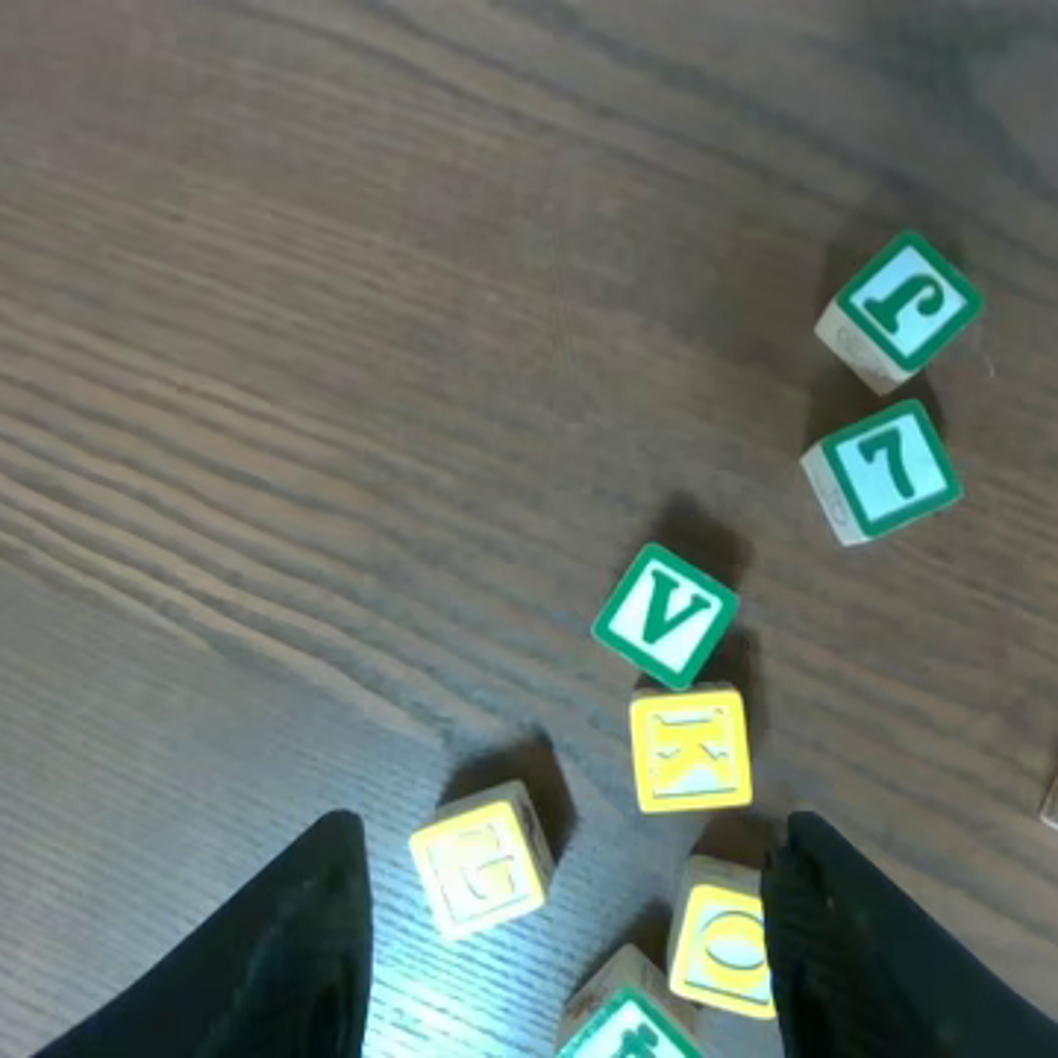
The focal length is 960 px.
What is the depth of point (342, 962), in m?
0.086
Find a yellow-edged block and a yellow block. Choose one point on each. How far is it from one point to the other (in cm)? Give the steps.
Yellow-edged block: at (483, 856), depth ≈ 25.7 cm
Yellow block: at (686, 724), depth ≈ 25.5 cm
Offset in the image plane ≈ 6.5 cm
Depth offset = 25.7 - 25.5 = 0.2 cm
Straight-line distance = sqrt(offset in the image plane^2 + depth offset^2) = sqrt(6.5^2 + 0.2^2) = 6.5 cm
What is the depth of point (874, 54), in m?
0.294
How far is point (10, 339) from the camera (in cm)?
31.1
